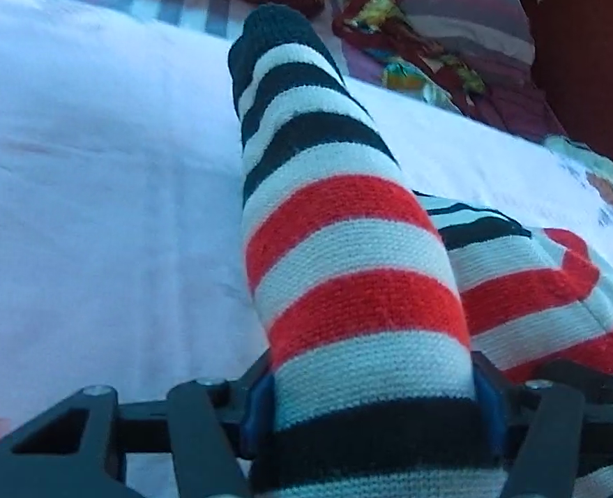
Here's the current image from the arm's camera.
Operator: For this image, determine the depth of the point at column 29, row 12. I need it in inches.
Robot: 13.5 inches.
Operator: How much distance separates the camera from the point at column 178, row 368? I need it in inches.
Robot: 8.9 inches.
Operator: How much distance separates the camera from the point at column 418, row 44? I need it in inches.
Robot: 47.1 inches.
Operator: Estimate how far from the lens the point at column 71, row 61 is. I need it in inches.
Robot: 13.0 inches.
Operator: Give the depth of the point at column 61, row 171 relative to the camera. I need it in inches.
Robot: 10.6 inches.
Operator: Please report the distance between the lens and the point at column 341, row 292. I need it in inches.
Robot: 5.2 inches.
